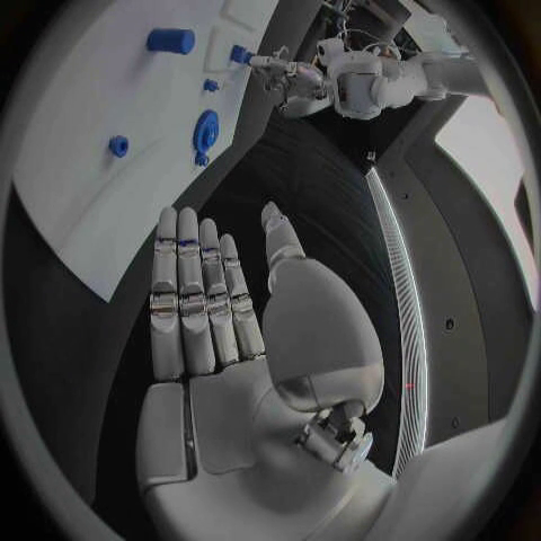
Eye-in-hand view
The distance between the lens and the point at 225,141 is 31.1 centimetres.
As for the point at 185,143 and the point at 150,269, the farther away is the point at 150,269.
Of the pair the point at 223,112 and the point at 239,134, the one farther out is the point at 239,134.
